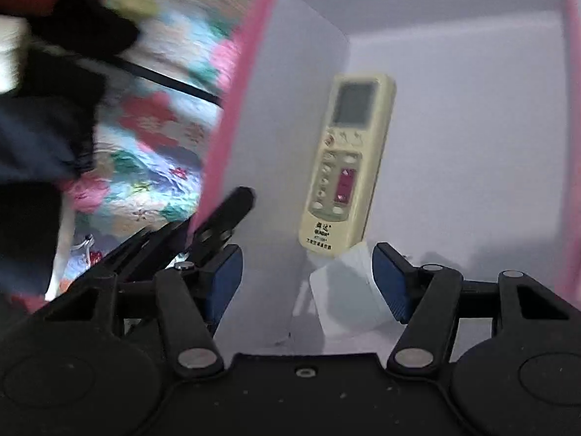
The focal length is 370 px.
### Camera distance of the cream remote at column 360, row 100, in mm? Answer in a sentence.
From the lens, the cream remote at column 360, row 100 is about 273 mm away.

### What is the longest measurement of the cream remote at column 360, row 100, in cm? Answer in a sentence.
Based on the photo, the length of the cream remote at column 360, row 100 is estimated at 13.7 cm.

